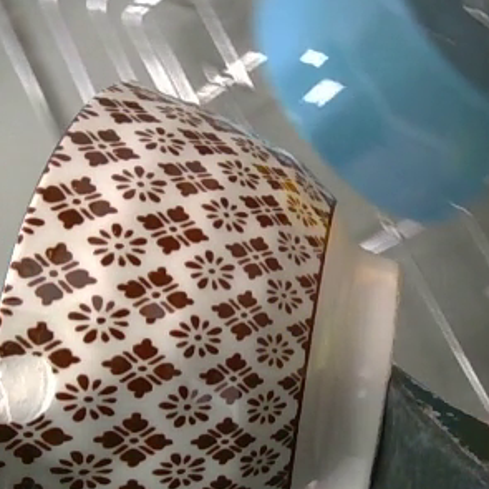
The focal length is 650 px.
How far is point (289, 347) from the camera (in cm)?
10.5
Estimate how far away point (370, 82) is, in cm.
21.5
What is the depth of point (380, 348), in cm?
12.0
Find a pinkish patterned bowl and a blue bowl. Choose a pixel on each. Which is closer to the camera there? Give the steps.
Pinkish patterned bowl: pixel (194, 329), depth ~ 9.9 cm
Blue bowl: pixel (411, 98), depth ~ 21.1 cm
Depths: 9.9 < 21.1
Closer to the camera: pinkish patterned bowl
